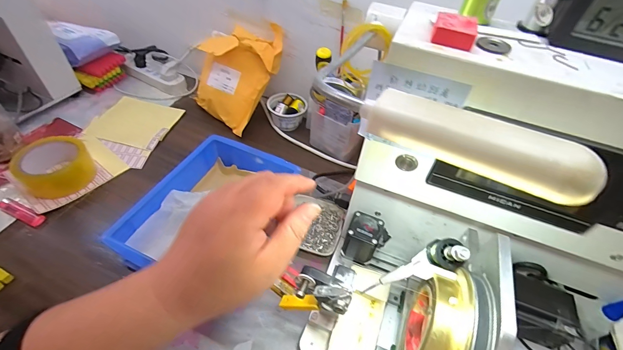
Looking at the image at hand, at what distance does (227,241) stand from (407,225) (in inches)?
11.51

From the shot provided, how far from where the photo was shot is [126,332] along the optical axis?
0.209 metres

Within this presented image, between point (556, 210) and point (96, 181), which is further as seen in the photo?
point (96, 181)

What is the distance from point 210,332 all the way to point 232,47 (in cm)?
49.3

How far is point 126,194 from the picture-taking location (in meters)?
0.561

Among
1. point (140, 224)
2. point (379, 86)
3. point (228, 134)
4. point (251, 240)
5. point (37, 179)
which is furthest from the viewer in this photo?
point (228, 134)

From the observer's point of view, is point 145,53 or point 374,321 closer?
point 374,321

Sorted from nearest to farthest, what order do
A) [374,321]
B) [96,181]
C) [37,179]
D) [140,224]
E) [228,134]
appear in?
[374,321]
[140,224]
[37,179]
[96,181]
[228,134]

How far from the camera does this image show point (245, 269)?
20.1 cm

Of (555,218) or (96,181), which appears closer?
(555,218)

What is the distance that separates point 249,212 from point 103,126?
61.6 centimetres

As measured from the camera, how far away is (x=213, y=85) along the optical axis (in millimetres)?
646

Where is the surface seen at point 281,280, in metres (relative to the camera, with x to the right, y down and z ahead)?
(-0.042, 0.150, 0.439)

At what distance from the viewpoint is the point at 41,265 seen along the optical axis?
0.447 meters

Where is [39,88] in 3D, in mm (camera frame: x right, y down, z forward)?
(-595, -191, 675)

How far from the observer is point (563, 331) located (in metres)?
0.321

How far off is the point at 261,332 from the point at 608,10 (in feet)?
1.517

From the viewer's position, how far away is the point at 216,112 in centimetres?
67.0

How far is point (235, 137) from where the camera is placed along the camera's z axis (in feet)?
2.207

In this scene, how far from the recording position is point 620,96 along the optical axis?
0.641 feet

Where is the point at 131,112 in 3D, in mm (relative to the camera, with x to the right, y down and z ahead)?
(-391, -135, 668)

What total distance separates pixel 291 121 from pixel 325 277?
16.08 inches

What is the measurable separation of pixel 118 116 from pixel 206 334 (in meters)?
0.516
